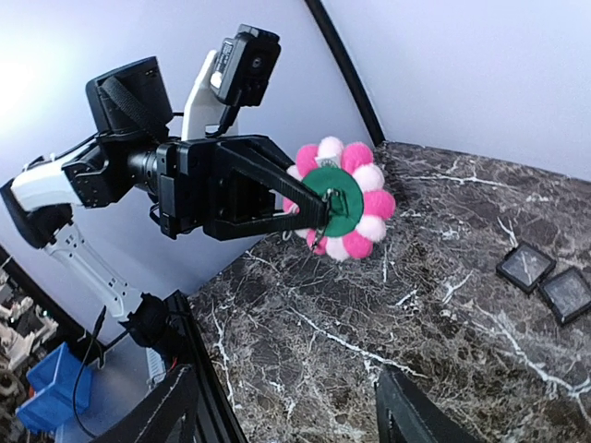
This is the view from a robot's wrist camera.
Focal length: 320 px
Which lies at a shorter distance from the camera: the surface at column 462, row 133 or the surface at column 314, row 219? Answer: the surface at column 314, row 219
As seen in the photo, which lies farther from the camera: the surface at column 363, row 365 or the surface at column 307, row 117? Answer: the surface at column 307, row 117
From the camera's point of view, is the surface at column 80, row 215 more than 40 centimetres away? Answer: yep
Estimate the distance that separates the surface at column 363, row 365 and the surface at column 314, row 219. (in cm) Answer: 30.9 centimetres
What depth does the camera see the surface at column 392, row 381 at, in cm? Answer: 7.9 centimetres
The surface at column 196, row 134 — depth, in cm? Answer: 20.6 centimetres
